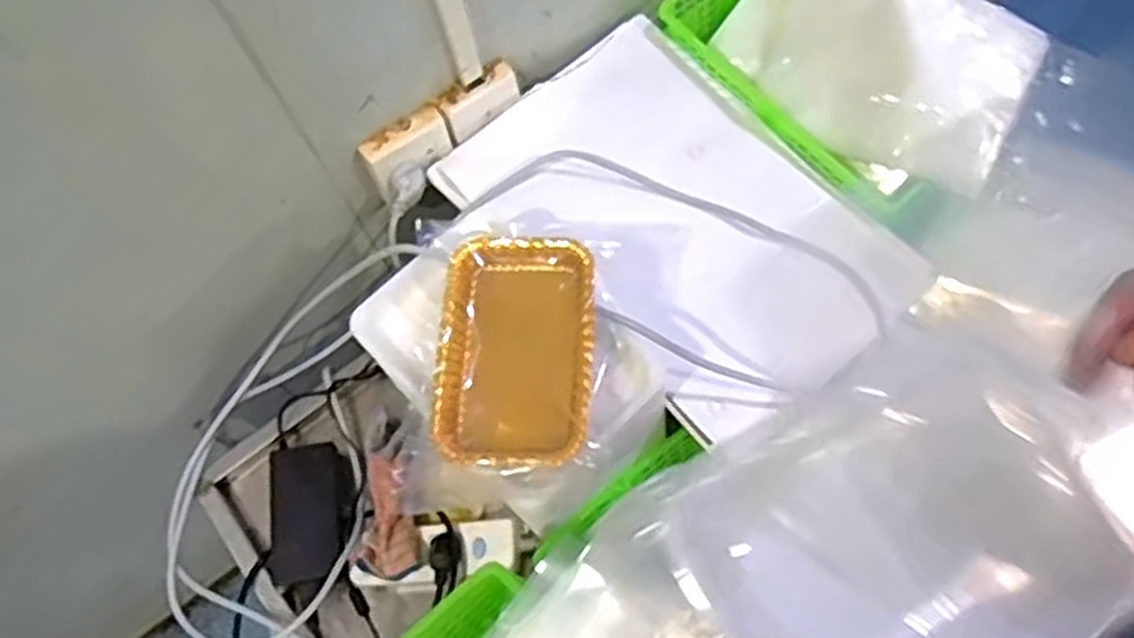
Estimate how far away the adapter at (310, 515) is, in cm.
86.0
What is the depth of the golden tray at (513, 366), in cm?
71.1
